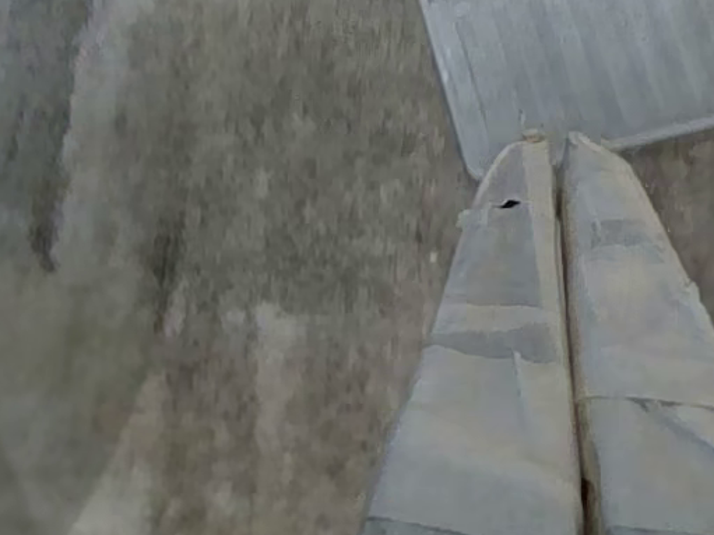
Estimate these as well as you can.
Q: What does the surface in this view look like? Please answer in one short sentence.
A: It is a mottled, brownish-grey surface with some paler patches.
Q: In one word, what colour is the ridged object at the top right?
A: Grey
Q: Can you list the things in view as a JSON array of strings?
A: ["two tapered gripper fingers wrapped in pale tape", "grey ridged panel or tray", "mottled brownish-grey surface"]
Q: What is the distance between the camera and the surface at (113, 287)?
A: 28.5 inches
